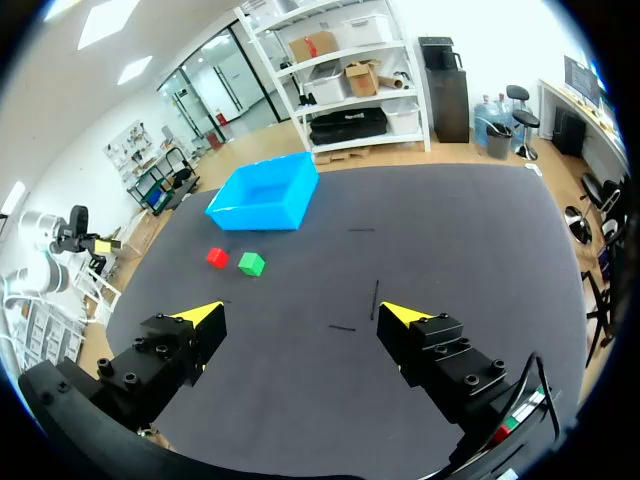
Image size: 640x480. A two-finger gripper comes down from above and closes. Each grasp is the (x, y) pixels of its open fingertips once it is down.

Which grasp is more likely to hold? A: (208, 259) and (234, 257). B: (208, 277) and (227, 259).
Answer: A

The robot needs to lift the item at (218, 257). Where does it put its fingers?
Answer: [[211, 270], [230, 251]]

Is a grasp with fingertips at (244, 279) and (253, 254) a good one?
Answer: Yes

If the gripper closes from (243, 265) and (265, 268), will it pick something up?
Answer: Yes

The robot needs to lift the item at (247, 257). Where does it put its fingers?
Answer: [[244, 285], [259, 249]]

